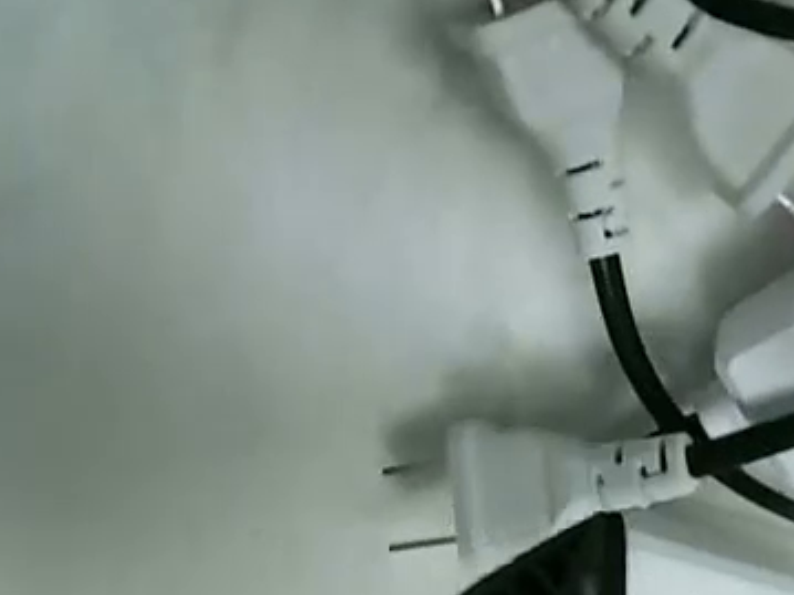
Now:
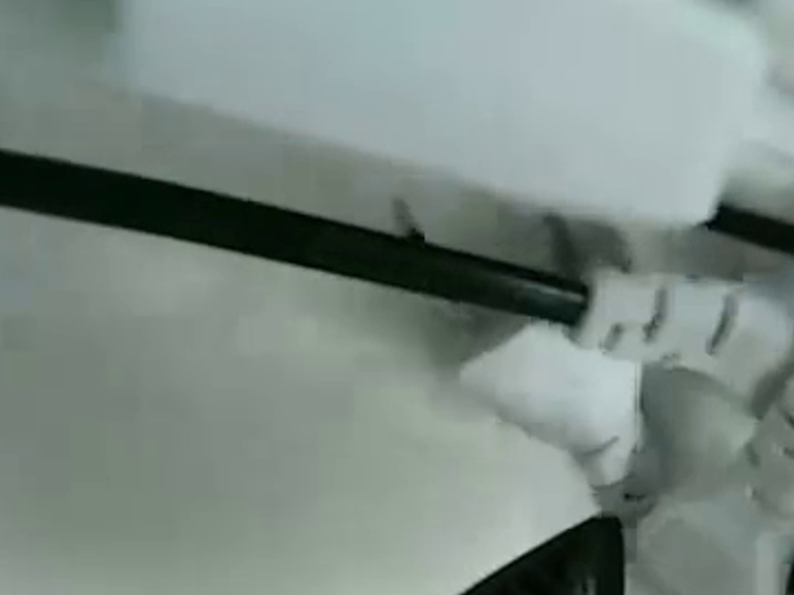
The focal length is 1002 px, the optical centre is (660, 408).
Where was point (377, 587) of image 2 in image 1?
[315, 330]
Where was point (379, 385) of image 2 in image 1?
[371, 116]
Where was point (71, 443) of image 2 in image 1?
[89, 131]
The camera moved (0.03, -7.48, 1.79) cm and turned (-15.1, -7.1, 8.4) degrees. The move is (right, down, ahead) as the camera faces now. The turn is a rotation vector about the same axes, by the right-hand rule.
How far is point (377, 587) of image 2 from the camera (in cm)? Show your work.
Same point in image 1: (315, 330)
Lens distortion: small
Corrected for the turn = (315, 330) rotated by (15.1, 7.1, -8.4) degrees = (408, 105)
Disparity in y = 105 - 587 = -482 px
Pixels from centre = 105 - 408 = -303 px
Depth = (focal length * move down - pixels from centre * move ahead) / disparity = (1002 * (-7.48) - (-303) * 1.79) / (-482) = (-7494.96 - (-542.37)) / (-482) = -6952.59 / (-482) = 14.4 cm
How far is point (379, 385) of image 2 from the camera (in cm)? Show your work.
Same point in image 1: (371, 116)
Lens distortion: small
Corrected for the turn = (371, 116) rotated by (15.1, 7.1, -8.4) degrees = (414, -143)
Disparity in y = -143 - 385 = -528 px
Pixels from centre = -143 - 408 = -551 px
Depth = (focal length * move down - pixels from centre * move ahead) / disparity = (1002 * (-7.48) - (-551) * 1.79) / (-528) = (-7494.96 - (-986.29)) / (-528) = -6508.67 / (-528) = 12.3 cm
